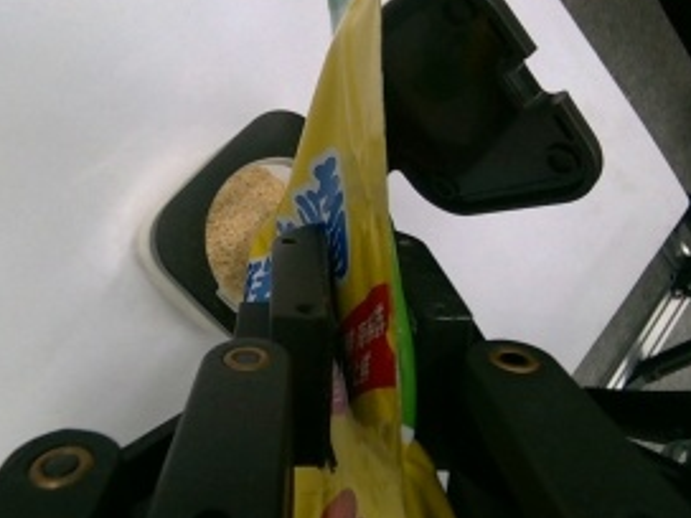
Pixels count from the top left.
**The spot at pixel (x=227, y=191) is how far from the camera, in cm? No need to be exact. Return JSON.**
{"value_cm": 19}

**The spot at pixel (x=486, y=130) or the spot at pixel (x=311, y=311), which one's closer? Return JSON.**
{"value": "spot at pixel (x=311, y=311)"}

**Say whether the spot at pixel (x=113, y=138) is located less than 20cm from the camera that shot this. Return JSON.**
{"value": false}

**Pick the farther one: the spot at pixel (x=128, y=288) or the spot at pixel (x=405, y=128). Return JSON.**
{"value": "spot at pixel (x=128, y=288)"}

